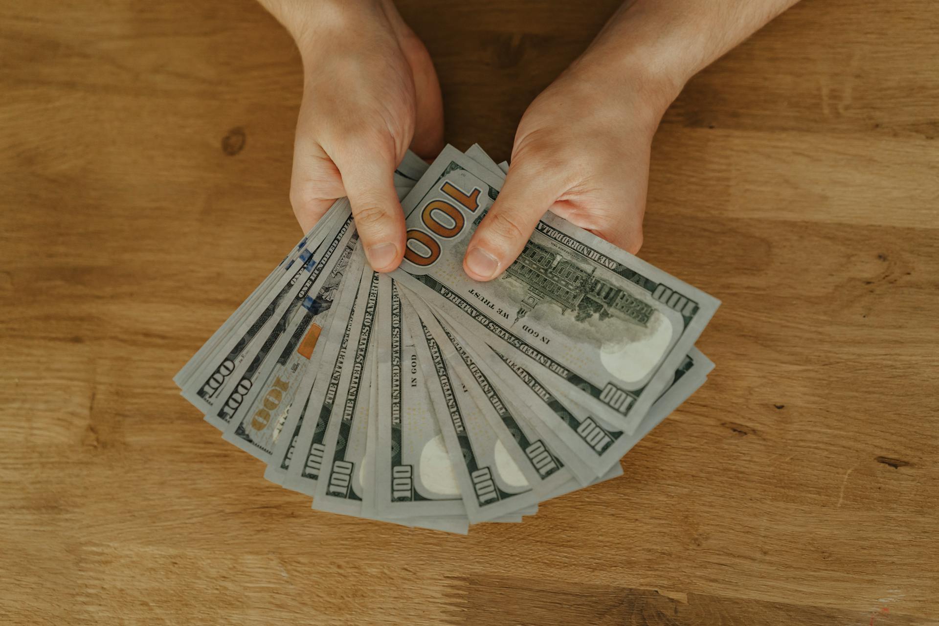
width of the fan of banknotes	23.3 centimeters
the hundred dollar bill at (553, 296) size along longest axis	14.1 centimeters
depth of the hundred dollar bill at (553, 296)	31.7 centimeters
